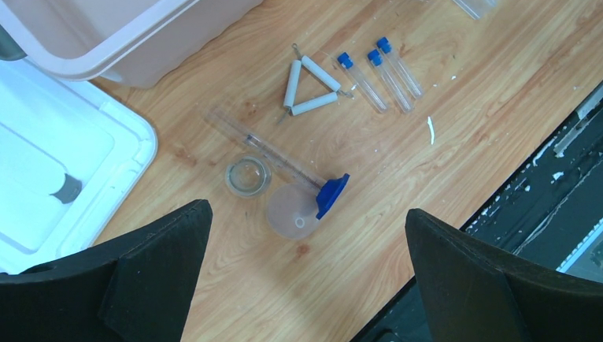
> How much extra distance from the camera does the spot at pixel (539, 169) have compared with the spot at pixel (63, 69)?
18.3 cm
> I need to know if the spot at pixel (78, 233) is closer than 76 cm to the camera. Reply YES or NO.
YES
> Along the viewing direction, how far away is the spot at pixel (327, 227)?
39.3 cm
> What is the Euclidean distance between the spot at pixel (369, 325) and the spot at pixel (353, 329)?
2.1 cm
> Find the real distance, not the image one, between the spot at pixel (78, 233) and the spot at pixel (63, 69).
20.3 cm
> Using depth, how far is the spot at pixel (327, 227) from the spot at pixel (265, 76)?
18.7 cm
